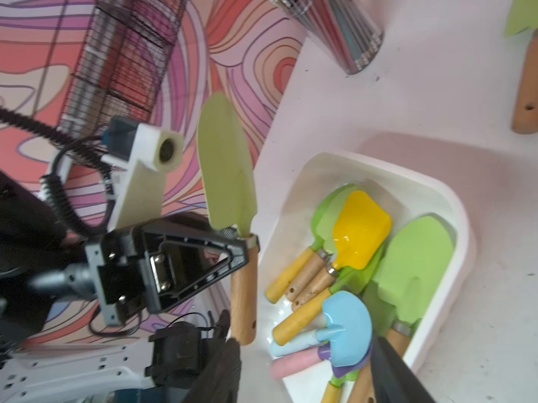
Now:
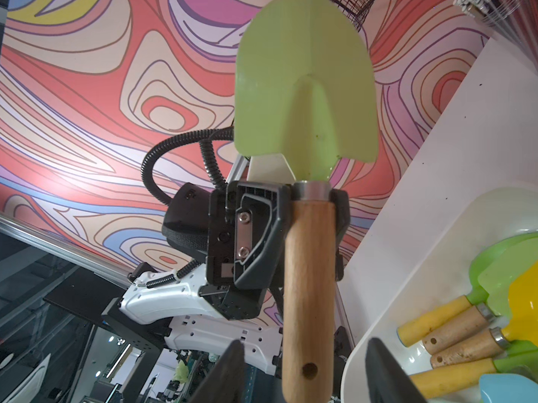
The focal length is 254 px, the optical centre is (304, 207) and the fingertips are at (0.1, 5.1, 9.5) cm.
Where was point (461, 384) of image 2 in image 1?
[312, 315]
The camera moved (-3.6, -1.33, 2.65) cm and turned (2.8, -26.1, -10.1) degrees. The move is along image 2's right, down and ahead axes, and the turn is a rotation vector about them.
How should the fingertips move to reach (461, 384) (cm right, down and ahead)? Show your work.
Match in image 1: (312, 315)
Lens distortion: small
Corrected for the turn = (312, 315) rotated by (-2.8, 26.1, 10.1) degrees = (415, 354)
Disparity in x = 415 - 461 = -46 px
Pixels from centre = 415 - 304 = 111 px
Depth = (focal length · move right - pixels from centre · move ahead) / disparity = (254 · (-3.6) - 111 · 2.65) / (-46) = (-914.4 - 294.15) / (-46) = -1208.55 / (-46) = 26.3 cm
Right of the camera ≈ 16.4 cm
Down from the camera ≈ 17.1 cm
Offset = (right, down, depth) - fingertips = (16.4, 17.1, 26.3) - (0.1, 5.1, 9.5) = (16.3, 12.0, 16.8) cm
Would the fingertips close on that exact spot? no
